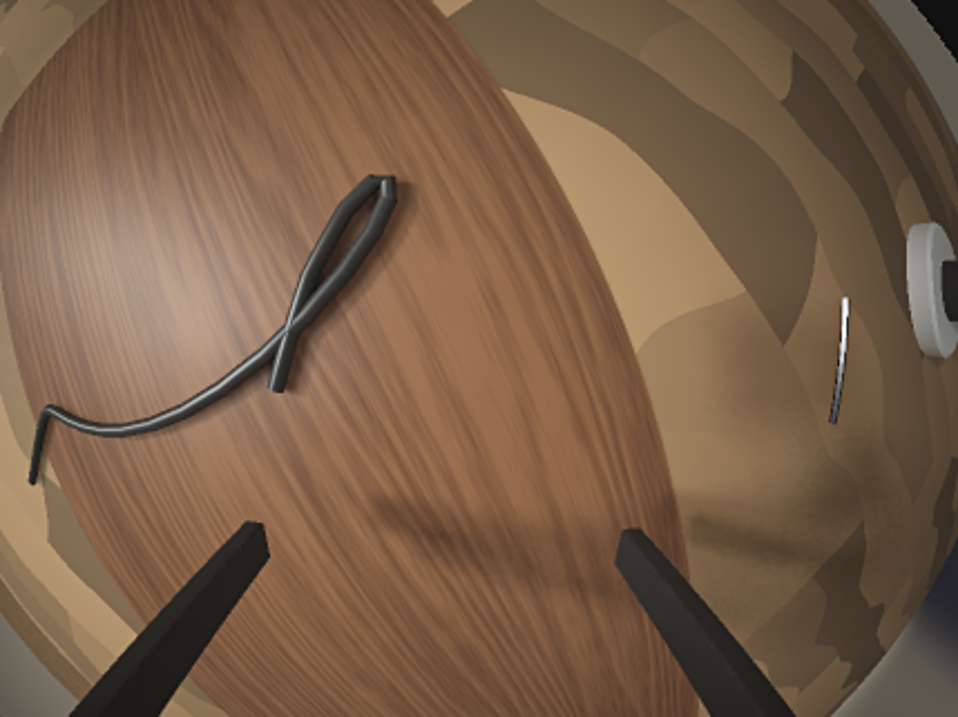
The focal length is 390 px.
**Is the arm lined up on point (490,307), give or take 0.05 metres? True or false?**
false

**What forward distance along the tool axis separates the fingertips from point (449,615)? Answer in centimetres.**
approximately 3.1 centimetres

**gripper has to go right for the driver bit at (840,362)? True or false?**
true

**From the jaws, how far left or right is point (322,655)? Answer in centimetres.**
left: 5.4 centimetres

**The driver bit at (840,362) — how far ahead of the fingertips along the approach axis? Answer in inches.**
approximately 1.1 inches

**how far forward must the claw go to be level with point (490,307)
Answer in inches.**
approximately 1.2 inches

